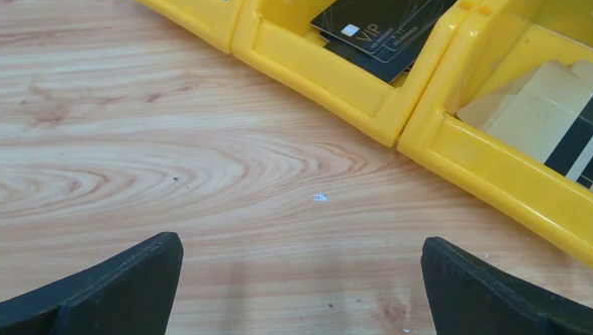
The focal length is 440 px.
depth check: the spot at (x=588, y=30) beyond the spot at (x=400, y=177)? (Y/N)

Y

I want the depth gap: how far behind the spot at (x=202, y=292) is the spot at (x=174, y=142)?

approx. 54 millimetres

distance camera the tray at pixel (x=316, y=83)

approx. 248 millimetres

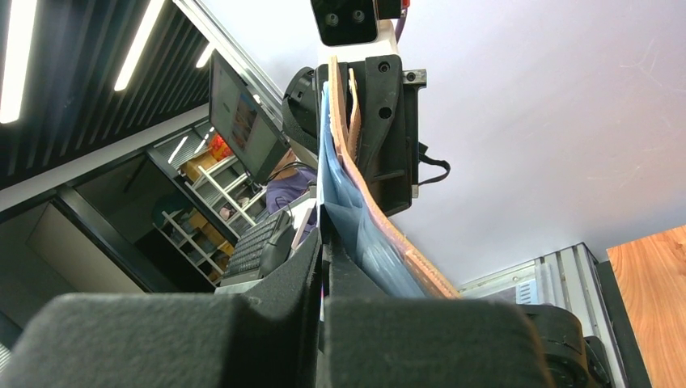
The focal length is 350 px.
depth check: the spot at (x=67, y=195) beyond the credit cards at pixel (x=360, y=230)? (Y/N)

Y

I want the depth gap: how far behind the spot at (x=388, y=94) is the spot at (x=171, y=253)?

approx. 4373 millimetres

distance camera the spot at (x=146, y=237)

approx. 4353 millimetres

